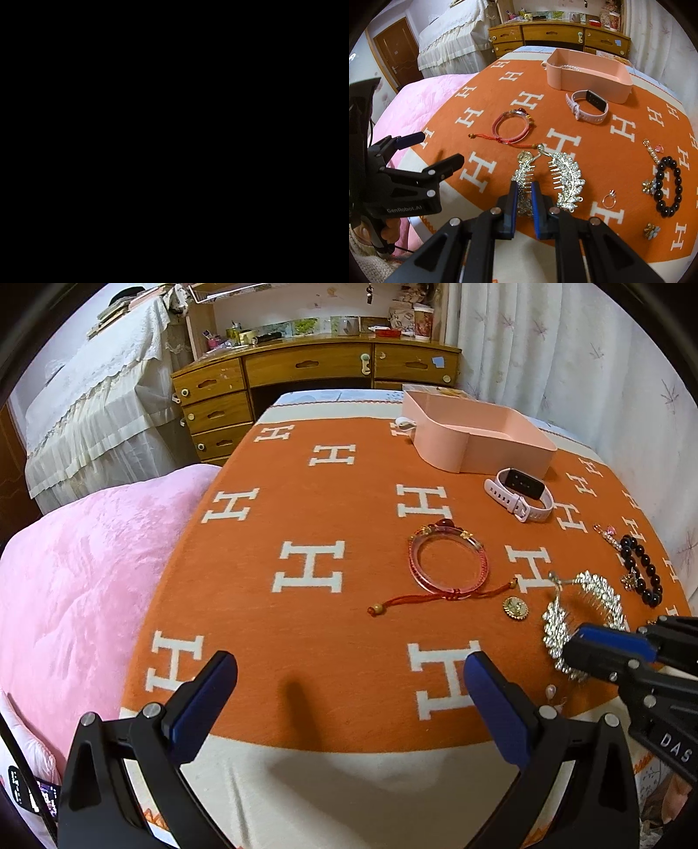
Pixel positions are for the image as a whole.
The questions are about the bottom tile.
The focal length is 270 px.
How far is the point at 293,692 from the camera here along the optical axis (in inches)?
5.37

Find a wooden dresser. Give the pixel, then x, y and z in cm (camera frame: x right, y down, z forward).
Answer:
(314, 370), at (-12.5, -79.2, 79.1)

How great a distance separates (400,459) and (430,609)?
0.176 metres

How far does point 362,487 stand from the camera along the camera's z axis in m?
0.231

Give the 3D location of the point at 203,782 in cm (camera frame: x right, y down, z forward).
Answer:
(-8.2, 11.6, 10.3)

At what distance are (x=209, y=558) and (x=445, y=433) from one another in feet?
0.775

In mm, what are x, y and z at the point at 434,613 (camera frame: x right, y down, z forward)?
(54, 22, 160)

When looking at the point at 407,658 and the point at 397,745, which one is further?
the point at 407,658

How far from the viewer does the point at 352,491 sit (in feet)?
0.751

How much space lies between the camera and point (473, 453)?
0.740 ft

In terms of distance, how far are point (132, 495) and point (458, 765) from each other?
759mm

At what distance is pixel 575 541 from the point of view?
0.194 metres

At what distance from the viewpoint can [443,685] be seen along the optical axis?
0.135 m

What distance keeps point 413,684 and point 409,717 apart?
0.062 feet

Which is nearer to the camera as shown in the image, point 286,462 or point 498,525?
point 498,525

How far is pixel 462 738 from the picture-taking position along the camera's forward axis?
117 mm

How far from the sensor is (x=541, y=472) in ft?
0.782

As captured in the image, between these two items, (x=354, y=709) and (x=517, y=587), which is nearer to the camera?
(x=354, y=709)
